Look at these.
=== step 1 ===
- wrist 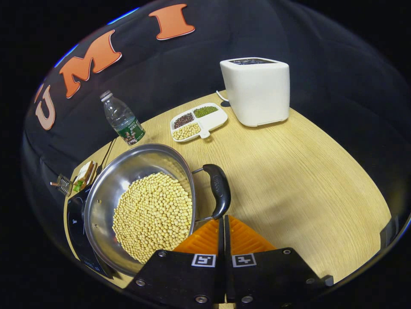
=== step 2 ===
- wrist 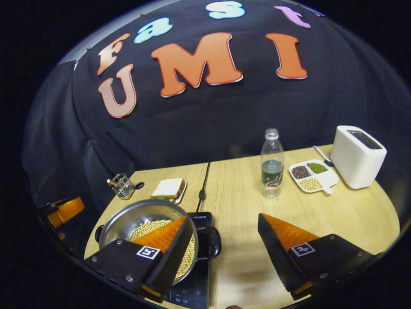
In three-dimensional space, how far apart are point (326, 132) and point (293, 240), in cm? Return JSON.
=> {"result_cm": 72.8}
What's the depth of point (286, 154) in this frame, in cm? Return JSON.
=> {"result_cm": 45.0}
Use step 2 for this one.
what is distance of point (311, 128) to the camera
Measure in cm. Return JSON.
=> {"result_cm": 50.2}
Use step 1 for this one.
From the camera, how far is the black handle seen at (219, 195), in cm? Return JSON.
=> {"result_cm": 12.2}
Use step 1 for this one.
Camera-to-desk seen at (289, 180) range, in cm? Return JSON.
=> {"result_cm": 16.9}
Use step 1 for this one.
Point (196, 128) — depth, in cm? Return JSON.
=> {"result_cm": 30.8}
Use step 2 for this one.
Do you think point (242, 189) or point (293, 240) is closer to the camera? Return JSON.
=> {"result": "point (293, 240)"}
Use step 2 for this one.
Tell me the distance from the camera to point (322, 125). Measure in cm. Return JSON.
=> {"result_cm": 48.4}
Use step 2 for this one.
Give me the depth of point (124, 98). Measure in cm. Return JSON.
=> {"result_cm": 50.1}
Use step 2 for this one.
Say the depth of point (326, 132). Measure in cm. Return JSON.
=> {"result_cm": 49.3}
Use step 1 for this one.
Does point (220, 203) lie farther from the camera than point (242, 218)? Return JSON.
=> {"result": false}
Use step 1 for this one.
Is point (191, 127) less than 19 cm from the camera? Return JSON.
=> {"result": false}
